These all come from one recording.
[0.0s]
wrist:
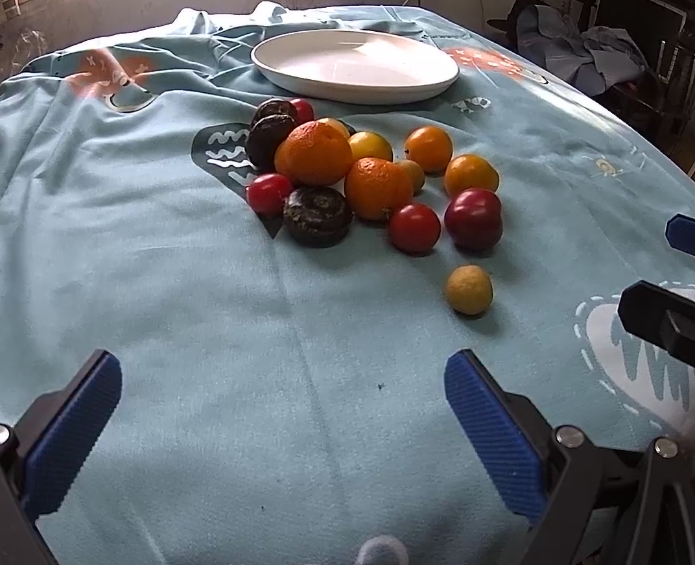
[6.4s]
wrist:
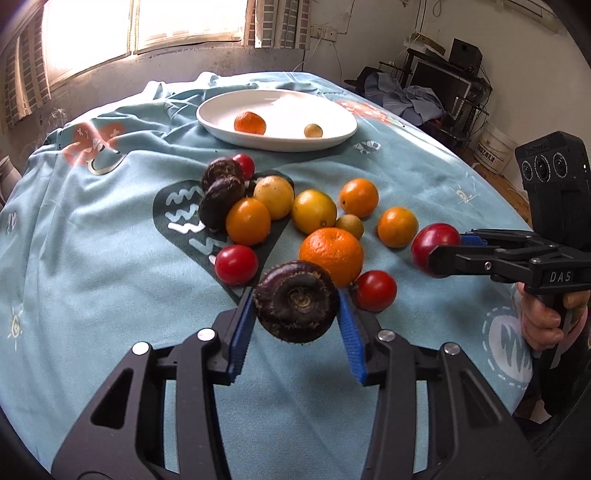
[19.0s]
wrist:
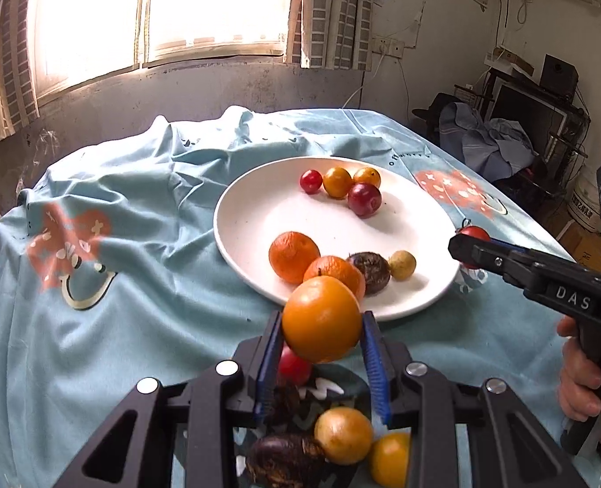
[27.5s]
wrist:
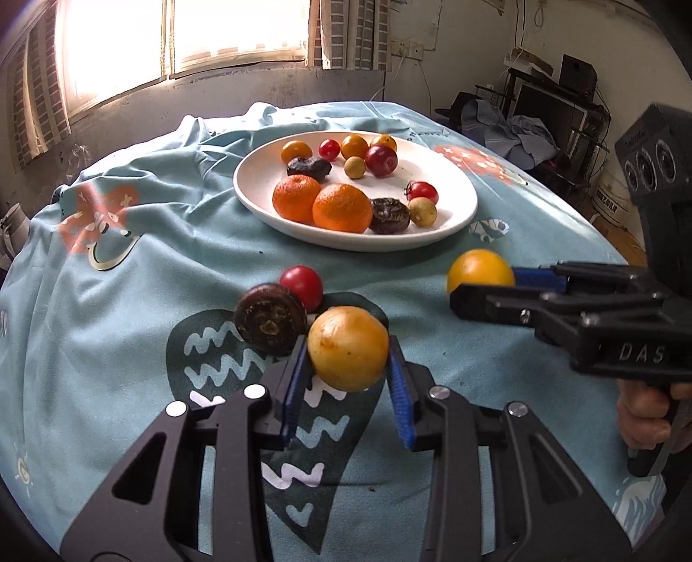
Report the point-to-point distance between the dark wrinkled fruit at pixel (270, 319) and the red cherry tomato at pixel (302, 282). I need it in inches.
1.3 inches
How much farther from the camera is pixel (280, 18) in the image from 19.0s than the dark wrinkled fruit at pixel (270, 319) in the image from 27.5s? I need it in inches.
24.9 inches
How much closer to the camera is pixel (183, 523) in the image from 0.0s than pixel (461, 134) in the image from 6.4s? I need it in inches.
29.9 inches
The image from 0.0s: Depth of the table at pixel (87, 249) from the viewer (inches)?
8.9 inches
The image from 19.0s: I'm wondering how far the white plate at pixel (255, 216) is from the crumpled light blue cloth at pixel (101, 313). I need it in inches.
7.7 inches
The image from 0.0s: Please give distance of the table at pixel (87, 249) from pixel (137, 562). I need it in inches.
8.0 inches
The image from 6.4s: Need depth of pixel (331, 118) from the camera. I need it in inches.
14.6 inches
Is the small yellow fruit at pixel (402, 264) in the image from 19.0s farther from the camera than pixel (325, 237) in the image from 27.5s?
yes
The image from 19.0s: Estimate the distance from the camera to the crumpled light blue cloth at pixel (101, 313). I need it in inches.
7.6 inches
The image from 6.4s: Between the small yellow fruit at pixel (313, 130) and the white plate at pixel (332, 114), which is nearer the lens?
the small yellow fruit
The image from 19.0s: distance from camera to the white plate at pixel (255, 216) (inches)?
11.8 inches
